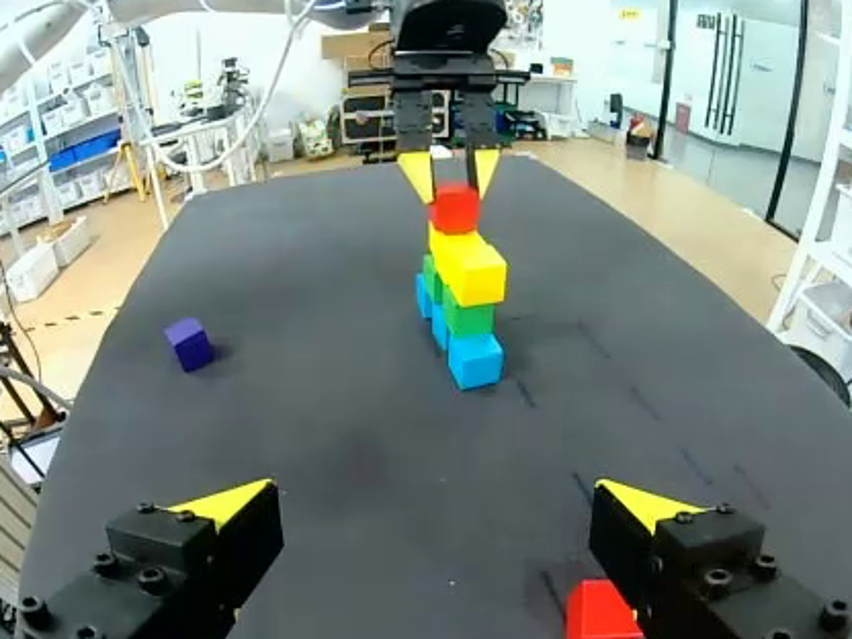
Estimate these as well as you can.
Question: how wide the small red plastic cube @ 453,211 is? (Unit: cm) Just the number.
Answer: 3.6

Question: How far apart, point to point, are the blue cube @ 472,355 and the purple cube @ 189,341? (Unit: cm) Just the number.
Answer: 22.6

